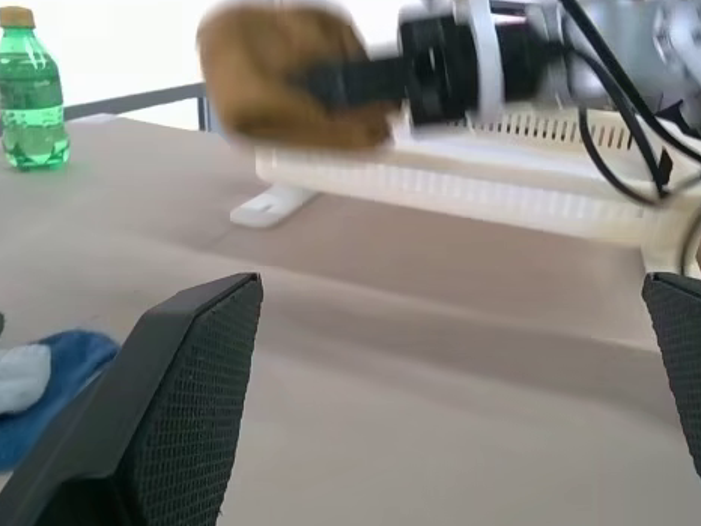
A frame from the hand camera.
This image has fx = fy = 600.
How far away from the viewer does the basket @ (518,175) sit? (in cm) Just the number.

36.1

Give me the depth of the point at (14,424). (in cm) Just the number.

27.5

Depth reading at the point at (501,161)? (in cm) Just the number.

36.2

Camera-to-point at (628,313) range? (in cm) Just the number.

40.4

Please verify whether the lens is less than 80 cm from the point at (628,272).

yes

